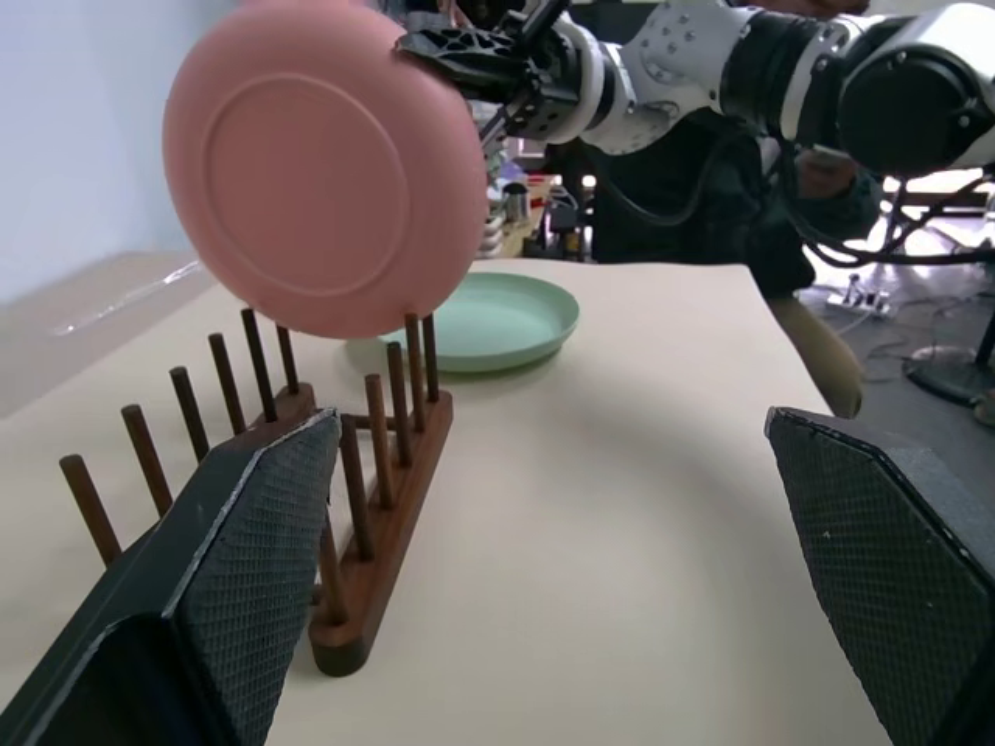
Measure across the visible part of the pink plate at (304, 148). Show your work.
Real span: about 17.5 cm
Opposite edges: (207, 36), (440, 303)
Apparent span = sqrt((440 - 207)^2 + (303 - 36)^2) = 354 px
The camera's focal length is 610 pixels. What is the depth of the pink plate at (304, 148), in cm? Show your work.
Depth = focal length * real span / apparent span = 610 * 17.5 / 354 = 30.2 cm
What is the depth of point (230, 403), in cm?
29.8
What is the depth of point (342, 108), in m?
0.293
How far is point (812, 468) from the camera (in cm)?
8.8
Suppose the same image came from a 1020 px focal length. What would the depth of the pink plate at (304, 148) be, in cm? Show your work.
Depth = focal length * real span / apparent span = 1020 * 17.5 / 354 = 50.4 cm
